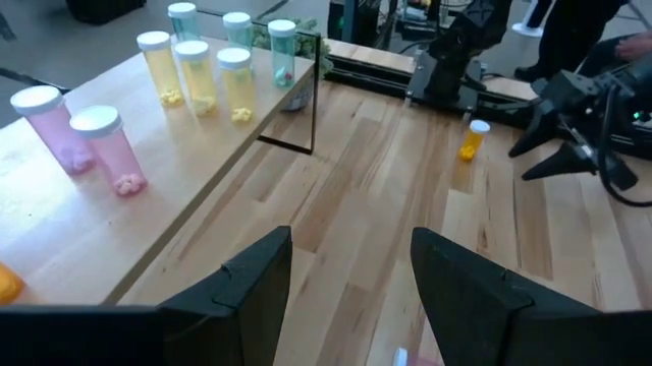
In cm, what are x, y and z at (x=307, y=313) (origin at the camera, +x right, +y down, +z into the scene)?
(-2.1, 13.0, 33.4)

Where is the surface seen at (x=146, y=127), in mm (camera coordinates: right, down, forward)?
(-163, -52, 294)

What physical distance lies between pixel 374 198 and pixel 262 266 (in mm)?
380

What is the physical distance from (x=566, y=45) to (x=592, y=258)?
30.1cm

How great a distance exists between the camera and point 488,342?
0.218ft

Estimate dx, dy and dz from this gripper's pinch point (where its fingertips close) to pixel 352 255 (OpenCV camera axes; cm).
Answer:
(1.9, 6.3, 27.4)

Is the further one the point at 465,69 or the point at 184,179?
the point at 465,69

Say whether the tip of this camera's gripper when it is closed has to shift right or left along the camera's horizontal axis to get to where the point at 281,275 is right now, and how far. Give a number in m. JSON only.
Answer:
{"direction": "left", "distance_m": 0.022}

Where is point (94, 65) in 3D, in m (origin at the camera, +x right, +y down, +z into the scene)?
(-1.613, -0.829, 2.249)

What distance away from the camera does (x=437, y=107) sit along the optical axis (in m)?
0.594

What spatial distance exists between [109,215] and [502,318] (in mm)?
245

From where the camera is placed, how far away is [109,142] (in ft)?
0.672

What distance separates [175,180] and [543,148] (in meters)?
0.560

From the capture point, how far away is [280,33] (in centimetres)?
31.3

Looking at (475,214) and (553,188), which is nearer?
(475,214)

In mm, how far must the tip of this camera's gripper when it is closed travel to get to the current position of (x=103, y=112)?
191

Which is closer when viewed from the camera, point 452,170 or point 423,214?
point 423,214

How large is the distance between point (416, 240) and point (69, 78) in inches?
107.84

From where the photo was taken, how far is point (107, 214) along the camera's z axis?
22.5 centimetres

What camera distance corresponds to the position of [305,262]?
37.4cm

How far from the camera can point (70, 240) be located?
210mm

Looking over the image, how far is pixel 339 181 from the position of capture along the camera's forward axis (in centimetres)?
46.7

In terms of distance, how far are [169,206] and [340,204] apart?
242 millimetres

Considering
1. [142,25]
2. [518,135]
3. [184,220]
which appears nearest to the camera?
[184,220]

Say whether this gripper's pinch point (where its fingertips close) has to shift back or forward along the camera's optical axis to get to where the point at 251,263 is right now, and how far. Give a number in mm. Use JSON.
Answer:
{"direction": "back", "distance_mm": 34}

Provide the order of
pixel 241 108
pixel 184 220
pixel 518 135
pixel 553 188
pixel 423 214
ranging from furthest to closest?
pixel 518 135 → pixel 553 188 → pixel 423 214 → pixel 241 108 → pixel 184 220

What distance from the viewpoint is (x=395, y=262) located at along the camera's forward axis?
1.248 ft
